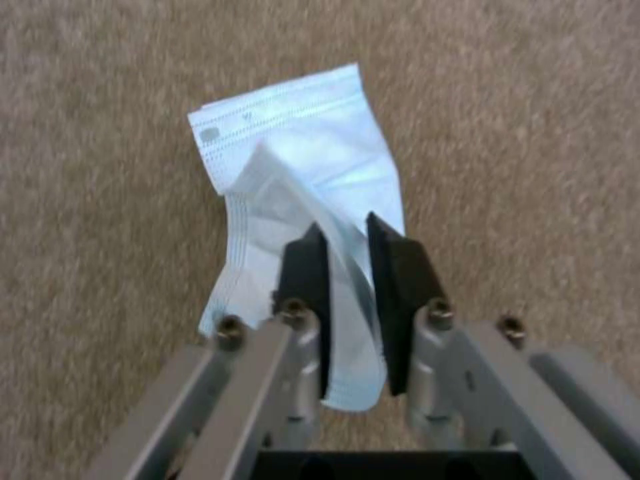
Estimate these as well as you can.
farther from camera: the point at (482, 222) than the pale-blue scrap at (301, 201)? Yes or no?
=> Yes
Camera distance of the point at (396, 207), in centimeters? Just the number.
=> 16.7
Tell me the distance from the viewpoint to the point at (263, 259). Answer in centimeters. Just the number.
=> 16.2
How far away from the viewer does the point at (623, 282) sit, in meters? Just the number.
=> 0.190
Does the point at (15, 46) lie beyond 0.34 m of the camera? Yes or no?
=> No
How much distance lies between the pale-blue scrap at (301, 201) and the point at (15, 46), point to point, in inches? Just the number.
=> 8.8
